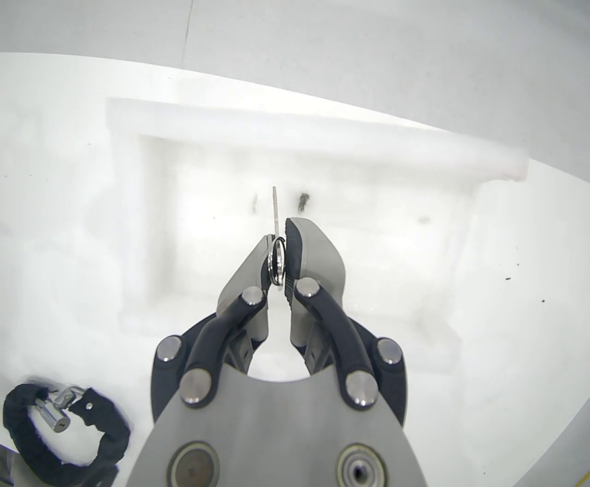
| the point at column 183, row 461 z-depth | 0.04 metres. |
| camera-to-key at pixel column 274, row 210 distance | 0.17 metres. |
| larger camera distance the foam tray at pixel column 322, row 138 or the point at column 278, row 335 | The point at column 278, row 335. |
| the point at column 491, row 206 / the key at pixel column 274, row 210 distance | 0.19 metres. |
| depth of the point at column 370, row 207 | 0.17 metres. |
